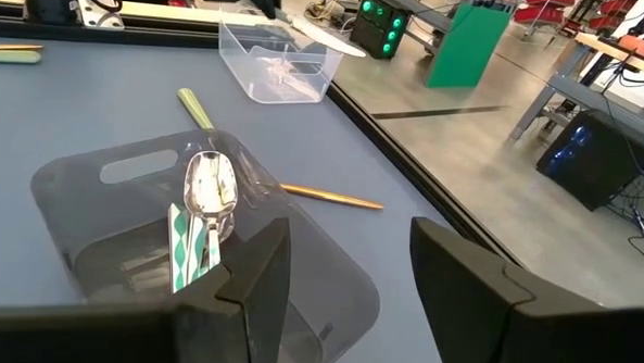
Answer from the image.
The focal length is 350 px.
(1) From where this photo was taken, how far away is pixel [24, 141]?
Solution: It's 32.1 cm away.
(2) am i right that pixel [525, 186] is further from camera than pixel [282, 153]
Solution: yep
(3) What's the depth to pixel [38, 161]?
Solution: Estimated at 30.9 cm.
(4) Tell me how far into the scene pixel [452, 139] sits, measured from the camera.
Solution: Roughly 267.0 cm.
